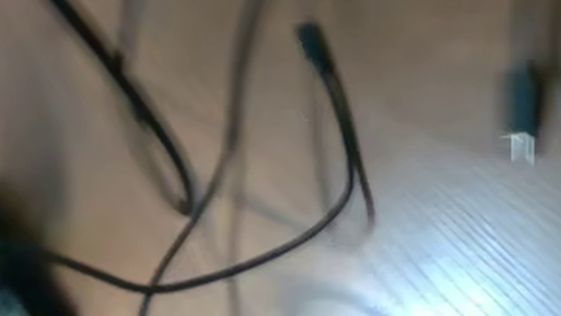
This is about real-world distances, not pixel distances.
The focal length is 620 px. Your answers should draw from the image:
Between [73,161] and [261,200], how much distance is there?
19.1cm

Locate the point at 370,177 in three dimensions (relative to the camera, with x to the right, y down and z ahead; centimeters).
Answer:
(4.8, 1.0, 32.8)

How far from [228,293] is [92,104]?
0.610ft

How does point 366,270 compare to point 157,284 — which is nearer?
point 366,270

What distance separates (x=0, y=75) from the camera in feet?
1.88

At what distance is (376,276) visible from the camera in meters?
0.32

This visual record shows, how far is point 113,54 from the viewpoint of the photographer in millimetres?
475

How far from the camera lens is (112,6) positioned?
1.569 feet

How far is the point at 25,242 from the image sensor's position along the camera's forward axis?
1.795 ft

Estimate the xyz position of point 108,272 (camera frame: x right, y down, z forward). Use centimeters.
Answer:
(-12.2, 8.4, 47.4)

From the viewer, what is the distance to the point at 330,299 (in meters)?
0.34

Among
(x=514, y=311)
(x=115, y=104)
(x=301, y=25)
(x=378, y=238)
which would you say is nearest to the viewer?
(x=514, y=311)

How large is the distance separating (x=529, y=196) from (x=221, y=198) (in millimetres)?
198

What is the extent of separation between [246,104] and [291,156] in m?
0.05

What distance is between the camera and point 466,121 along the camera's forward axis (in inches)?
11.53

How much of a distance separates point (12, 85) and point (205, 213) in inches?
9.68

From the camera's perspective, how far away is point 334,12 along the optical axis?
34.8cm

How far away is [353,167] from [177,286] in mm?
161

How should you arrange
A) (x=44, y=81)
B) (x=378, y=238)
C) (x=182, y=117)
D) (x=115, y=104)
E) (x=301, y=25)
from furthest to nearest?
(x=44, y=81) > (x=115, y=104) > (x=182, y=117) > (x=301, y=25) > (x=378, y=238)

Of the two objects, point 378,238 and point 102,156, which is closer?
point 378,238

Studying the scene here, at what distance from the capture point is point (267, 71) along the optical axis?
1.242ft

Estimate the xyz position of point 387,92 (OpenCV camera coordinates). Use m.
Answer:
(0.056, -0.034, 0.323)
